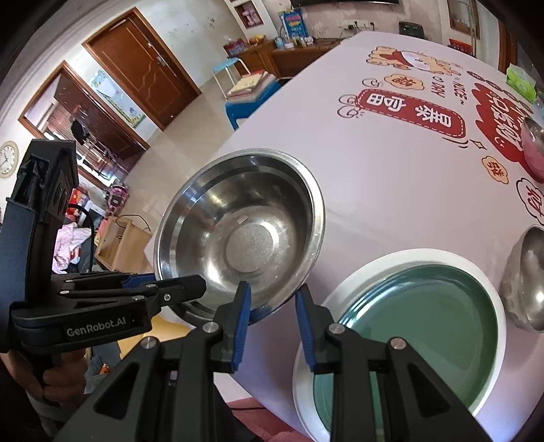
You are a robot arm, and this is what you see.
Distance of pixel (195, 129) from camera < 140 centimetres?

Nope

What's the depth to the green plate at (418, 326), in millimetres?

About 125 millimetres

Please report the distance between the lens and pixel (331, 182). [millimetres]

About 249 millimetres

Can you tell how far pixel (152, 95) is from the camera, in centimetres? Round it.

About 220 centimetres

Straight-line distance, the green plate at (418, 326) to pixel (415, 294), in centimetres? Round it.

About 3 centimetres

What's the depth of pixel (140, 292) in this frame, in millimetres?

About 104 millimetres

